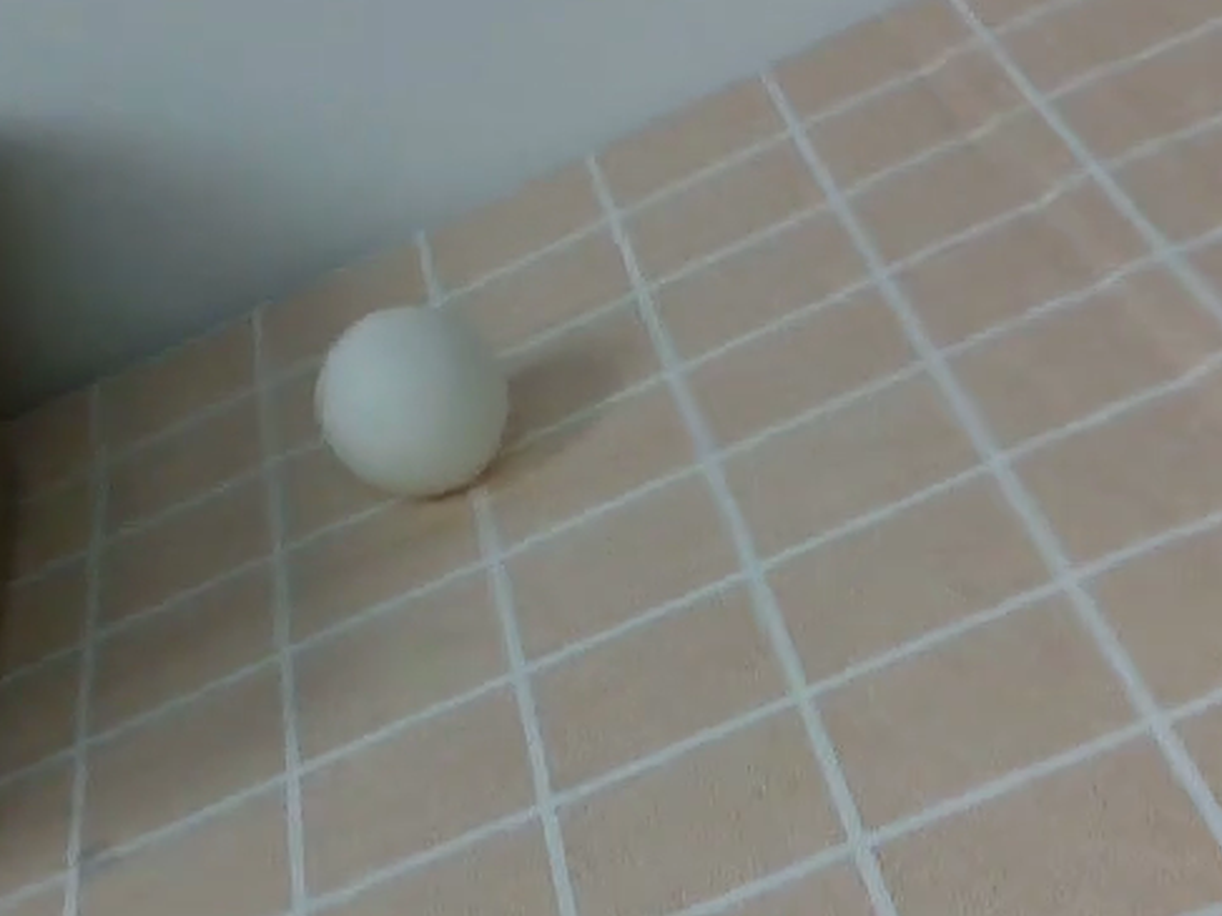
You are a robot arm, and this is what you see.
**Question:** I need the width of the ball near (410, 385).
**Answer:** About 1.5 in.

